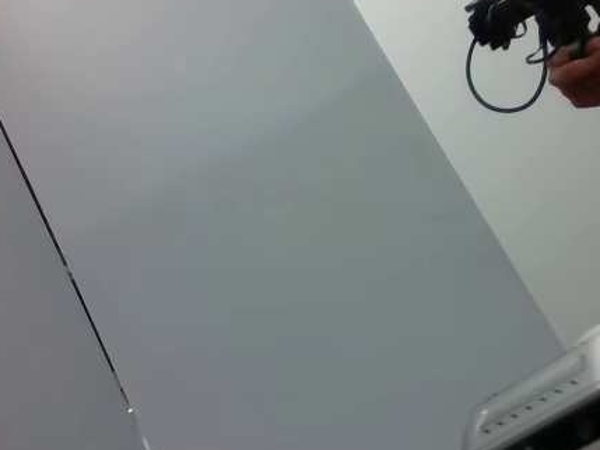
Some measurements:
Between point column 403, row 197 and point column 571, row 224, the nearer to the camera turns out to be point column 403, row 197.
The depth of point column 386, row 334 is 81.5cm.
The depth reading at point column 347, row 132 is 85.2cm.
